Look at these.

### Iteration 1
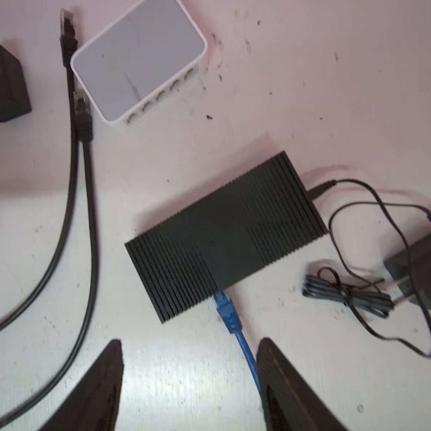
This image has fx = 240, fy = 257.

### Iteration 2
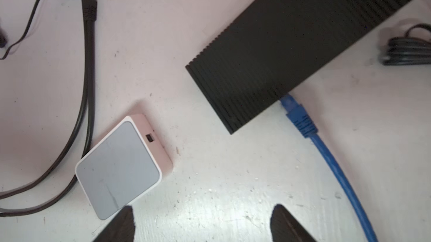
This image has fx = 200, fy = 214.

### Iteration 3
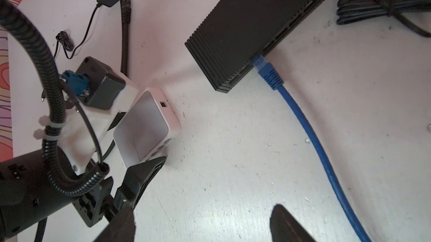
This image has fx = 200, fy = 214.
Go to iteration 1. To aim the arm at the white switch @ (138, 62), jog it 3.6cm left and 10.3cm up.

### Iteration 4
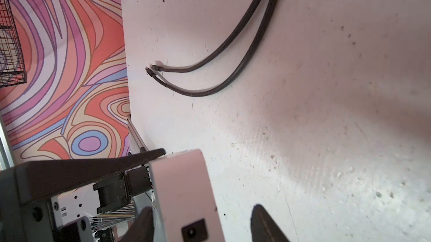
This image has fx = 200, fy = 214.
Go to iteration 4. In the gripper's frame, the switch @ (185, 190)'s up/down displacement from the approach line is 2.1cm up.

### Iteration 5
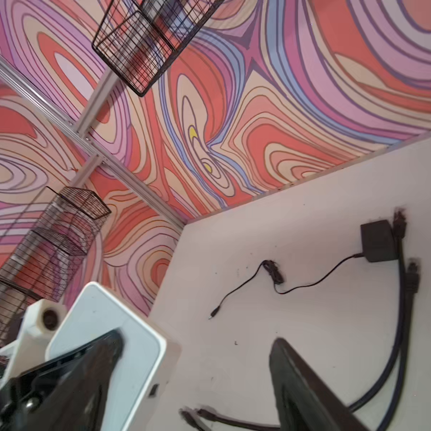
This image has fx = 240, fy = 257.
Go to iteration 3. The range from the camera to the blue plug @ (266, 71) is 18.2cm.
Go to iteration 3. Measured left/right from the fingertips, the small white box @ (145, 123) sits 7.1cm left.

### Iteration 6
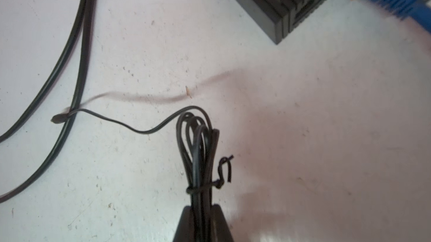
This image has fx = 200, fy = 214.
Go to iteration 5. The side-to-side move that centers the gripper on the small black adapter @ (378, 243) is 27.4cm right.
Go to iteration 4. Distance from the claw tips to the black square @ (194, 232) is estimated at 1.6cm.
